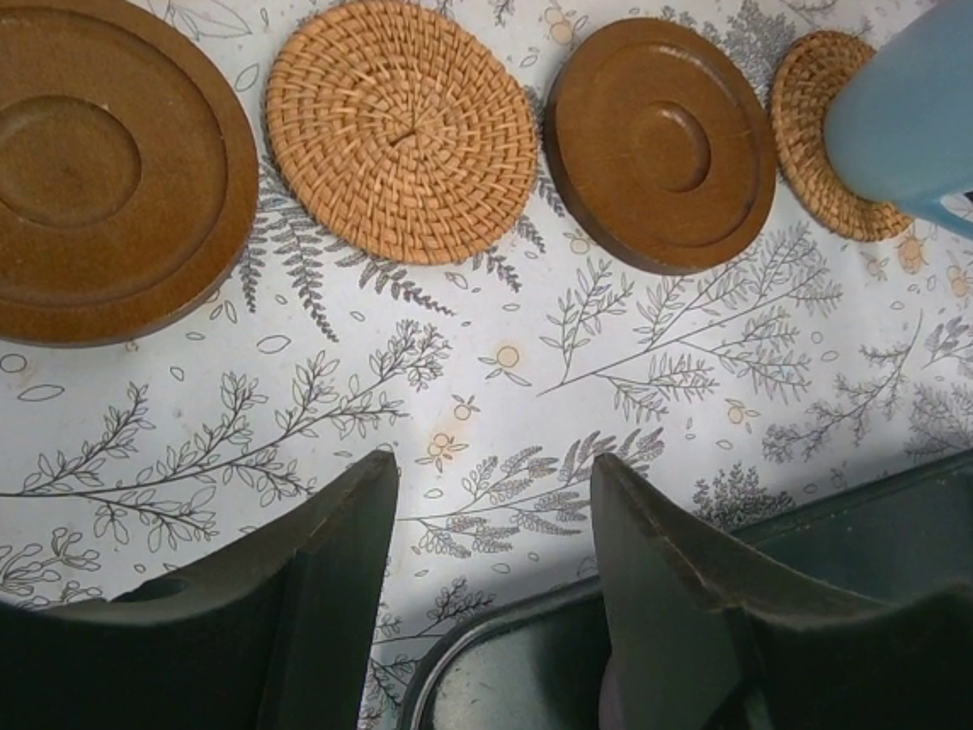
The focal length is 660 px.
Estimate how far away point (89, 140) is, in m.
0.197
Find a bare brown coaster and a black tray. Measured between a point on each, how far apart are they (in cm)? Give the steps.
Bare brown coaster: at (403, 136), depth ≈ 23.5 cm
Black tray: at (500, 698), depth ≈ 23.1 cm
Gap in the image plane ≈ 20.1 cm
Depth gap = 23.5 − 23.1 = 0.4 cm
Straight-line distance = √(gap in the image plane² + depth gap²) = √(20.1² + 0.4²) = 20.1 cm
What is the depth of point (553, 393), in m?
0.253
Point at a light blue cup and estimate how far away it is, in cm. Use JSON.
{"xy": [943, 114], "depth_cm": 25.4}
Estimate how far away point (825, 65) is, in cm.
32.0
